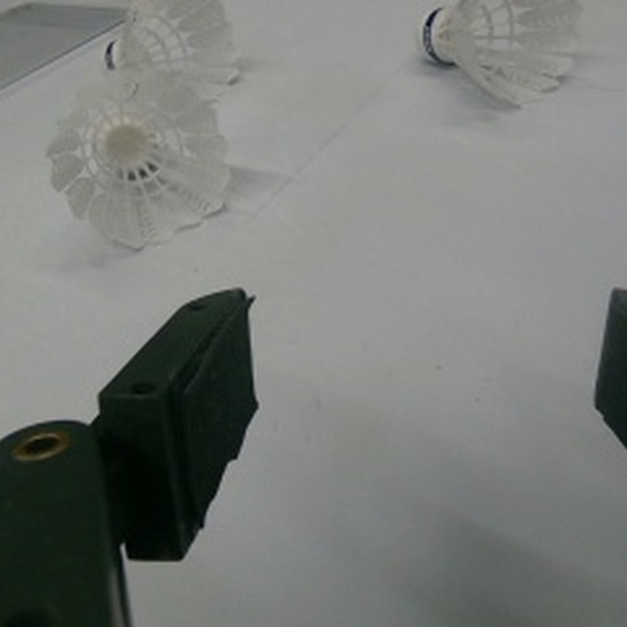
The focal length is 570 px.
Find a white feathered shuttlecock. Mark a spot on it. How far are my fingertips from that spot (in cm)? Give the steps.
Where the fingertips would meet: at (425, 346), depth ≈ 11.2 cm
White feathered shuttlecock: at (502, 37), depth ≈ 25.6 cm
Ahead = object depth - fingertip depth = 25.6 - 11.2 = 14.4 cm
Right of the fingertips ≈ 4.7 cm
Down from the fingertips ≈ -13.1 cm
Distance = √(ahead² + right² + down²) = √(14.4² + 4.7² + (-13.1)²) = 20.0 cm
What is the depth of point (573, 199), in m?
0.208
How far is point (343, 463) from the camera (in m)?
0.146
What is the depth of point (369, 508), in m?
0.137
